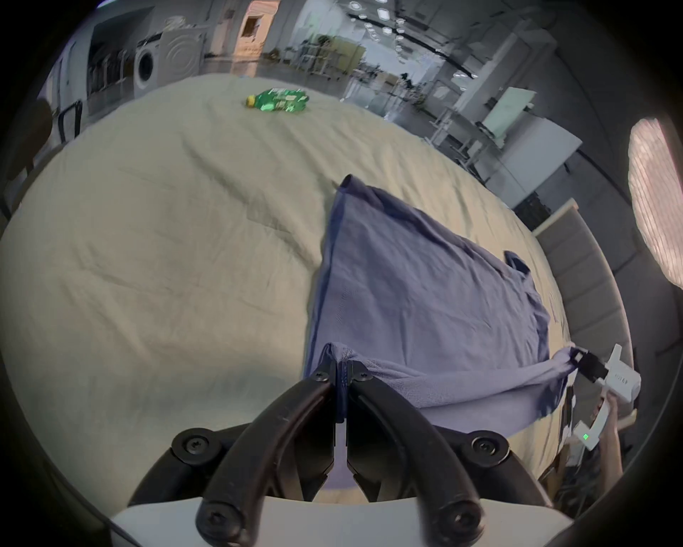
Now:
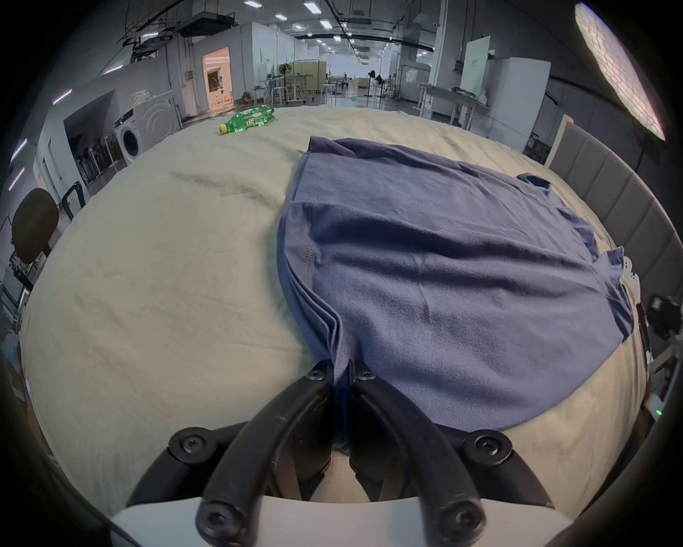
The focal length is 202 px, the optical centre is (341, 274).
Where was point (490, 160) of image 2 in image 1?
[488, 227]
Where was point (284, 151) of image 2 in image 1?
[316, 173]
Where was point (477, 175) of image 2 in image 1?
[474, 256]
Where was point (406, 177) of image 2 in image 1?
[421, 253]
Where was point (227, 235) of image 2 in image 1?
[261, 288]
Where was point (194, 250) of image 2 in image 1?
[224, 294]
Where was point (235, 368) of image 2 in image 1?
hidden
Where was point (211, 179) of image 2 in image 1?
[236, 186]
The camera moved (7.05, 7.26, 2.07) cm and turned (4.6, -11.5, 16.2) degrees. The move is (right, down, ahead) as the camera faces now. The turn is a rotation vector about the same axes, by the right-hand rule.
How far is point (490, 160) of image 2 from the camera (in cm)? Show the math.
Same point in image 1: (488, 227)
Lens distortion: too large to triangulate
Estimated depth ≈ 37.1 cm
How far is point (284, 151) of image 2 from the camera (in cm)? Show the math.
Same point in image 1: (316, 173)
Lens distortion: too large to triangulate
Estimated depth ≈ 26.8 cm
